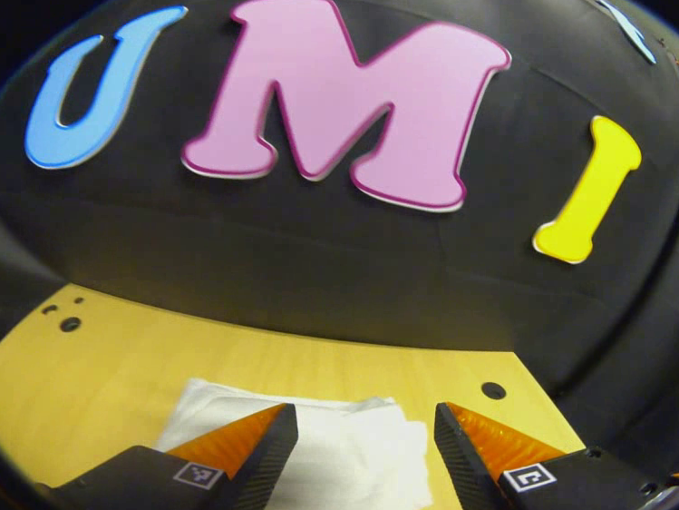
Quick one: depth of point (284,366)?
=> ~42.7 centimetres
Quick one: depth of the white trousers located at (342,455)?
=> ~27.5 centimetres
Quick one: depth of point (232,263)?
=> ~40.1 centimetres
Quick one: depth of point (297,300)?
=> ~44.1 centimetres
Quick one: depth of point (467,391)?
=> ~40.8 centimetres
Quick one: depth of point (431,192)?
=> ~33.8 centimetres
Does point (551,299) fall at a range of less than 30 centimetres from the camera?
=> No
